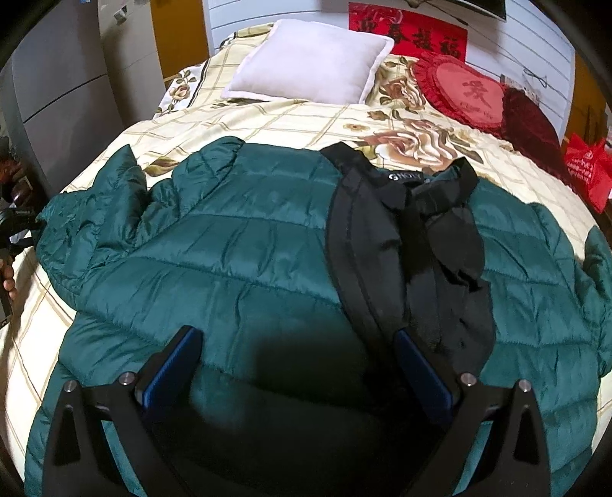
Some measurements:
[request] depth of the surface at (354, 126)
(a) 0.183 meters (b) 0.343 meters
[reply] (b) 0.343 meters
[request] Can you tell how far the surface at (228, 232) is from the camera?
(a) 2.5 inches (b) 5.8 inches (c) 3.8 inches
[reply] (b) 5.8 inches
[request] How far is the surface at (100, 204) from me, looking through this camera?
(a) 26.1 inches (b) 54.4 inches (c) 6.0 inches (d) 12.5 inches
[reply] (c) 6.0 inches
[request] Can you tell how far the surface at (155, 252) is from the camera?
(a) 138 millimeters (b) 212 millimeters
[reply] (a) 138 millimeters
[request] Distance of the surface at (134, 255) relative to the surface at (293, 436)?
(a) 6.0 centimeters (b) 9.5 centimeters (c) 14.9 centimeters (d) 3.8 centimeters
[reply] (c) 14.9 centimeters
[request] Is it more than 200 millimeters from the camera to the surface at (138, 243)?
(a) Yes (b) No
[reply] (b) No
